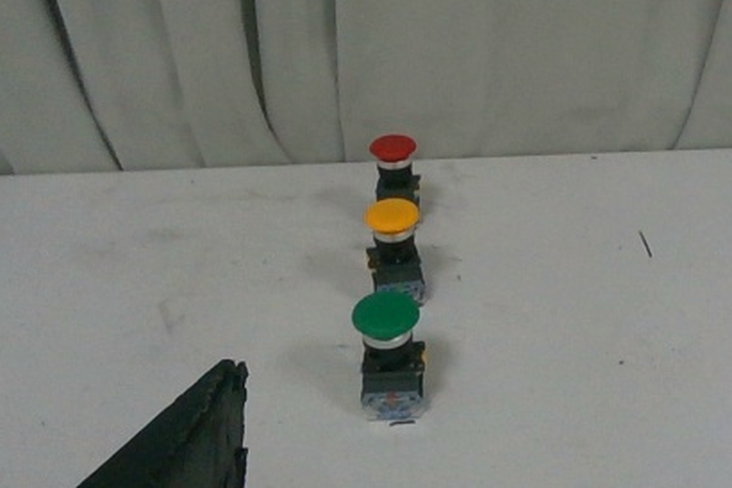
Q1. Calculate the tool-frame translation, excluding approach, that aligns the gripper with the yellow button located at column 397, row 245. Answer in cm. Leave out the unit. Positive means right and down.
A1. [-4.5, 20.4]

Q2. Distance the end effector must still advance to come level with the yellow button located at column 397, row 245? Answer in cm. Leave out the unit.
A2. 33.9

